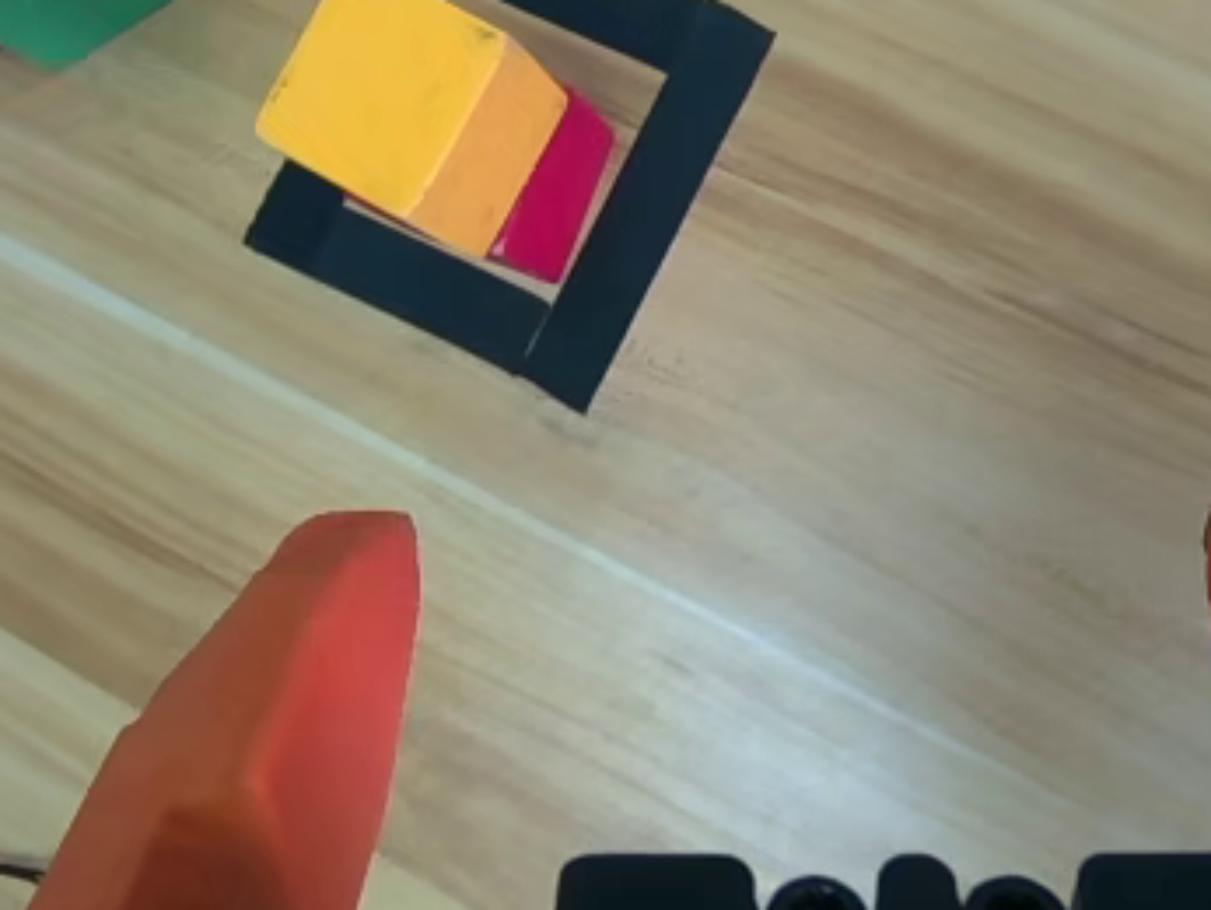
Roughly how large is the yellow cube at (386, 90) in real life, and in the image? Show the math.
Real span ~ 5.1 cm
Opposite edges: (298, 42), (531, 170)
Span in pixels = sqrt((531 - 298)**2 + (170 - 42)**2) = 266 px
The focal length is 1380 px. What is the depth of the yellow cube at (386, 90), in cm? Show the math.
Depth = focal length * real span / span in pixels = 1380 * 5.1 / 266 = 26.5 cm
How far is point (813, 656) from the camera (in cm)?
32.0
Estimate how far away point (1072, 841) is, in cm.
30.9
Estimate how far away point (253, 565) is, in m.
0.345
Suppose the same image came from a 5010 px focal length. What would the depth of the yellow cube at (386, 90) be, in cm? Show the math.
Depth = focal length * real span / span in pixels = 5010 * 5.1 / 266 = 96.1 cm
